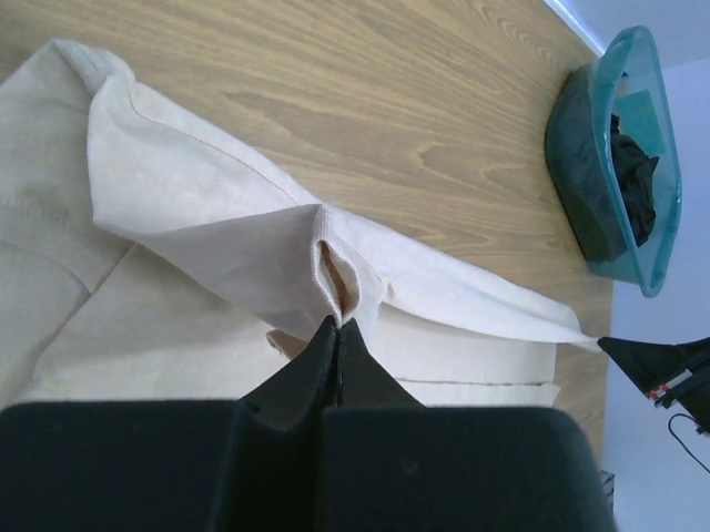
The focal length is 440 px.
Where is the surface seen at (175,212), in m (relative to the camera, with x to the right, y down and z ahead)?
(-0.100, -0.032, 0.238)

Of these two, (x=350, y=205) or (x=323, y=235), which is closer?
(x=323, y=235)

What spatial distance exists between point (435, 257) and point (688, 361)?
1.084ft

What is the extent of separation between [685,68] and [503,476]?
3.178ft

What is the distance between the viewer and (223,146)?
0.846 ft

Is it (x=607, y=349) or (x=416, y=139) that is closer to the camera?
(x=416, y=139)

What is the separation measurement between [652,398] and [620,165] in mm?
345

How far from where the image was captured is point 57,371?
0.712ft

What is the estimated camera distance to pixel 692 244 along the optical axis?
0.724 metres

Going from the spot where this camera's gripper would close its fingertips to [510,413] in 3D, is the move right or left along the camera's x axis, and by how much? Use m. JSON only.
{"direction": "right", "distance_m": 0.018}

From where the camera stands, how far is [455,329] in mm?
446

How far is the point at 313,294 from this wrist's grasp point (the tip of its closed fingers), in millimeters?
14

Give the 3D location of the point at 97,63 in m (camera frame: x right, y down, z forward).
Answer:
(-0.131, -0.105, 0.216)

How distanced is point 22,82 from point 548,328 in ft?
1.856

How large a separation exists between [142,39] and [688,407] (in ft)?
1.992

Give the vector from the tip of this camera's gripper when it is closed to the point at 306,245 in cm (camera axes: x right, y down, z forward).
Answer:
(-1.1, -2.8, 0.0)

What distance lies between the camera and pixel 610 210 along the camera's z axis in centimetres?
55.5

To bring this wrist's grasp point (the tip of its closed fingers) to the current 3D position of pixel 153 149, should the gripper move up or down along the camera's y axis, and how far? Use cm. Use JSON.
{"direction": "up", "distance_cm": 8.4}

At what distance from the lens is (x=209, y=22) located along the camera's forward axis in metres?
0.262

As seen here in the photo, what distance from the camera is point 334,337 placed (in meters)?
0.122

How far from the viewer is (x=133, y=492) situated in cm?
2.9

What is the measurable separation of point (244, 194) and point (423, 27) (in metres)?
0.252

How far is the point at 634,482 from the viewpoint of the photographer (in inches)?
30.80

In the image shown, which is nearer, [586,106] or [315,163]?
[315,163]

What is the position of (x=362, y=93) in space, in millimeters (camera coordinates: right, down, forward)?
(3, -143, 348)

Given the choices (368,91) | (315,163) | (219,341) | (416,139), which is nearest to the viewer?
(219,341)

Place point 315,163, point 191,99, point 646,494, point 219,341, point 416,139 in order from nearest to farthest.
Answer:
point 191,99
point 219,341
point 315,163
point 416,139
point 646,494
